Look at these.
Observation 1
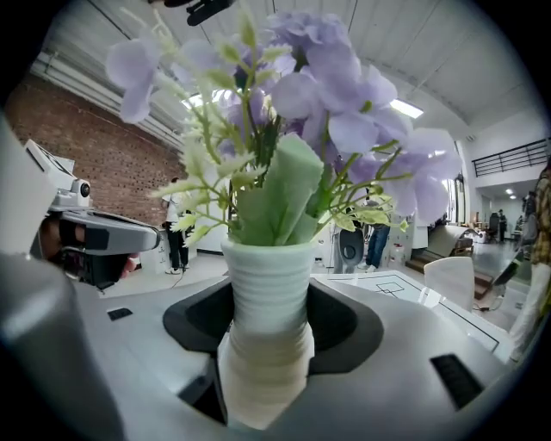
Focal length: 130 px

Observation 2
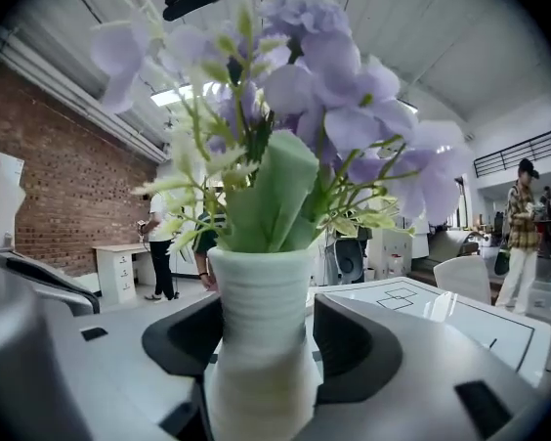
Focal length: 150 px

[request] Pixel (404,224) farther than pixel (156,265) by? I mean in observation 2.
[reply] 0.95 meters.
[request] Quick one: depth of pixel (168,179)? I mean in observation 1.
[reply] 2.29 meters.
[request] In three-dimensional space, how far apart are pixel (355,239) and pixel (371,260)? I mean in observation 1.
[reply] 1.58 meters.
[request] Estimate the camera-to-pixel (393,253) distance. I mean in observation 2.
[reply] 2.40 meters.
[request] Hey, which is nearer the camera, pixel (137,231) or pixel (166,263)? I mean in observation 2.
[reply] Pixel (166,263).
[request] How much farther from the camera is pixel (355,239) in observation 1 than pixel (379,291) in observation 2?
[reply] 0.97 meters.
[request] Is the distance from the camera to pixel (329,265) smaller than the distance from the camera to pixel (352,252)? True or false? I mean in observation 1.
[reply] False.
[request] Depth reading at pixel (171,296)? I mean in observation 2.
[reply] 1.57 meters.
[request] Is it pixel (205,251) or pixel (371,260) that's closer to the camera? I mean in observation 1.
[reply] Pixel (371,260).
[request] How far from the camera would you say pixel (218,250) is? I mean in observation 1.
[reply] 2.93 meters.
